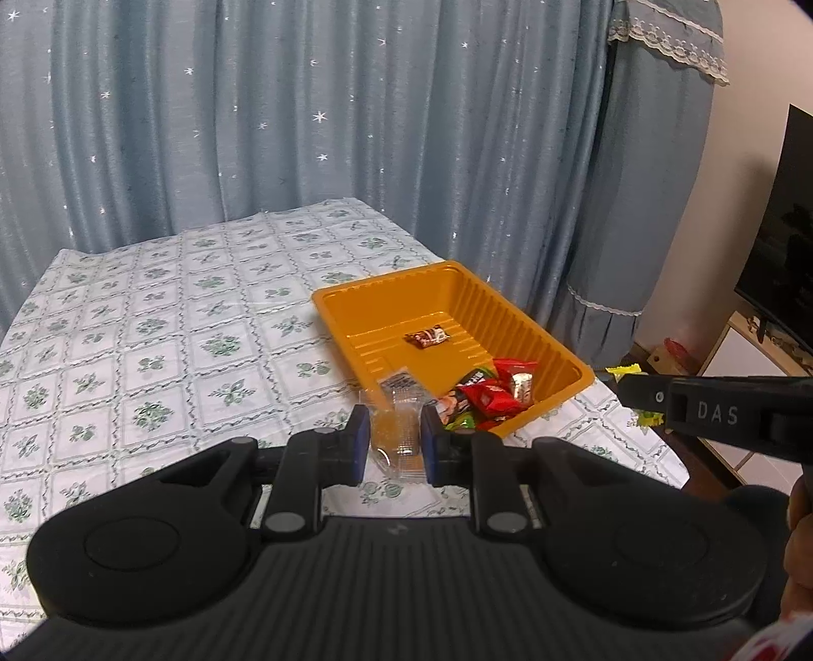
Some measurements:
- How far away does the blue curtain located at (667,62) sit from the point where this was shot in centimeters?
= 75.7
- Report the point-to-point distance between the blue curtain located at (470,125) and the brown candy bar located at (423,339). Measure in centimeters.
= 76.7
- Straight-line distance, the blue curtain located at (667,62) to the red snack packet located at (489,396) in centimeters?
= 125.2
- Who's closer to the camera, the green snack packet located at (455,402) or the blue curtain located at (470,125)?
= green snack packet
